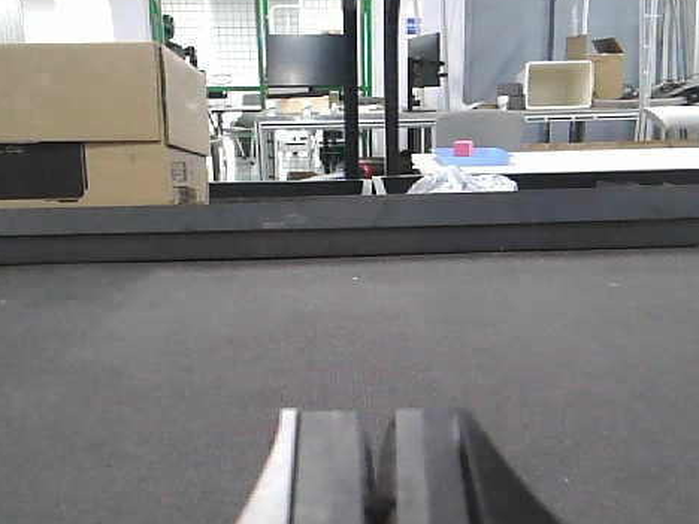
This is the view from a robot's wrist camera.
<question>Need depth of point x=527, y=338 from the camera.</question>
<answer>roughly 683 millimetres</answer>
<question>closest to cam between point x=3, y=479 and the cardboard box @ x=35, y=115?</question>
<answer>point x=3, y=479</answer>
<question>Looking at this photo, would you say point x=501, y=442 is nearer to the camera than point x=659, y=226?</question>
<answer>yes</answer>
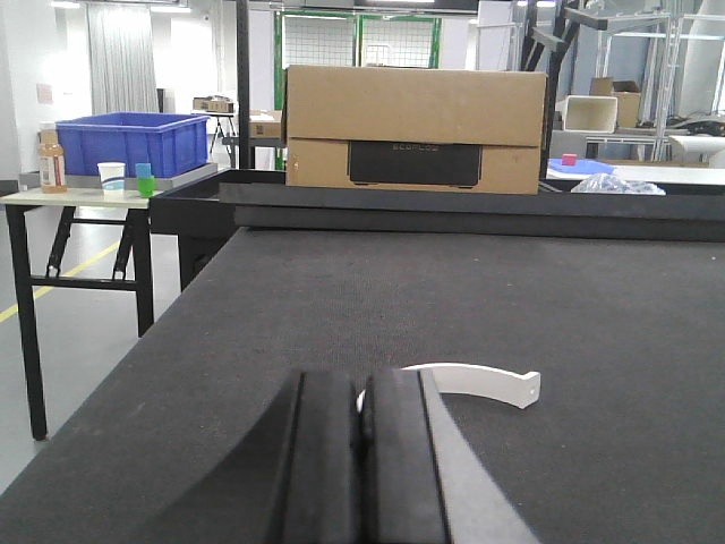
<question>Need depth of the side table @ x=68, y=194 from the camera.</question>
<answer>roughly 1518 millimetres</answer>
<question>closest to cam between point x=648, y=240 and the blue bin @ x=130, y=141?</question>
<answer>point x=648, y=240</answer>
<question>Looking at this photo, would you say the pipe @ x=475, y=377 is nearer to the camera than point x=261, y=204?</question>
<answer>yes</answer>
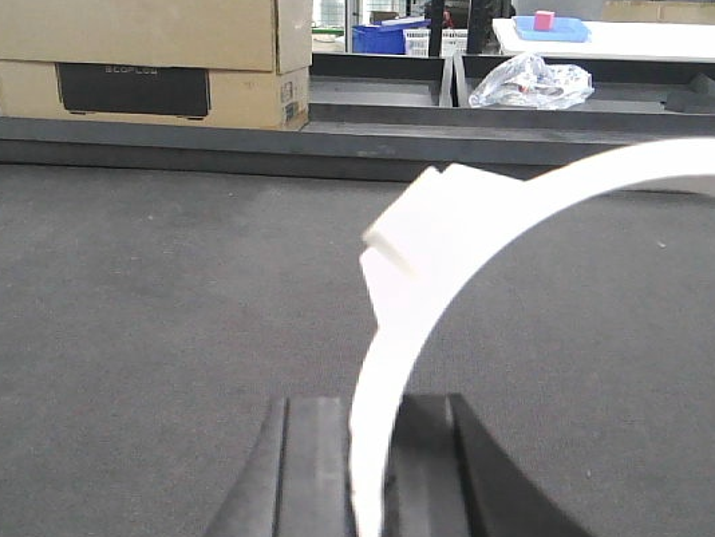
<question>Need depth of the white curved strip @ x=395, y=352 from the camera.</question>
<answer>roughly 99 millimetres</answer>
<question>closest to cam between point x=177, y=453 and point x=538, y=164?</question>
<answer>point x=177, y=453</answer>
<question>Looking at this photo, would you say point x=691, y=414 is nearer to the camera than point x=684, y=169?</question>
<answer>no</answer>
